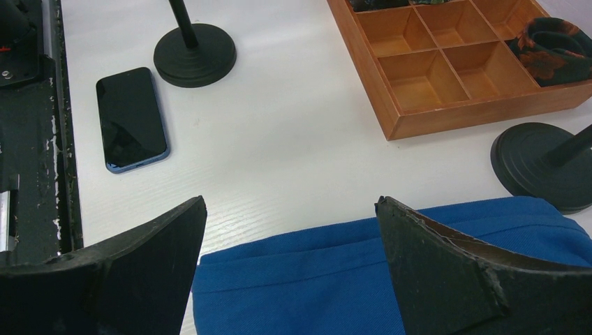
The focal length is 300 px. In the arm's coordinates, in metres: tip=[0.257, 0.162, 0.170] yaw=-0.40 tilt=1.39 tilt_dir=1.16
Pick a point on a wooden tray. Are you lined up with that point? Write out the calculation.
Wooden tray: pixel (447, 80)
Where the gripper would land if lowered vertically: (288, 259)
Gap right in the image ≈ 0.191 m
Gap up in the image ≈ 0.213 m
Image right, in the arm's axes = (cos(yaw), sin(yaw)) = (cos(-0.40), sin(-0.40)) = (0.921, -0.389)
Image up, in the arm's axes = (-sin(yaw), cos(yaw)) = (0.389, 0.921)
Move = gap right × image right + gap up × image up = 0.191 × (0.921, -0.389) + 0.213 × (0.389, 0.921) = (0.259, 0.122) m
Target = tip + move = (0.257, 0.162) + (0.259, 0.122) = (0.516, 0.284) m
Length of the move = √(0.259² + 0.122²) = 0.286 m
Lined up (within 0.02 m)? 0.286 ≥ 0.02, so no
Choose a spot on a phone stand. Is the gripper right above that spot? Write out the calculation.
Phone stand: pixel (196, 50)
Where the gripper would land if lowered vertically: (288, 259)
Gap right in the image ≈ -0.126 m
Gap up in the image ≈ 0.277 m
Image right, in the arm's axes = (cos(yaw), sin(yaw)) = (cos(-0.40), sin(-0.40)) = (0.921, -0.389)
Image up, in the arm's axes = (-sin(yaw), cos(yaw)) = (0.389, 0.921)
Move = gap right × image right + gap up × image up = -0.126 × (0.921, -0.389) + 0.277 × (0.389, 0.921) = (-0.008, 0.304) m
Target = tip + move = (0.257, 0.162) + (-0.008, 0.304) = (0.249, 0.466) m
Length of the move = √((-0.008)² + 0.304²) = 0.304 m
Lined up (within 0.02 m)? 0.304 ≥ 0.02, so no
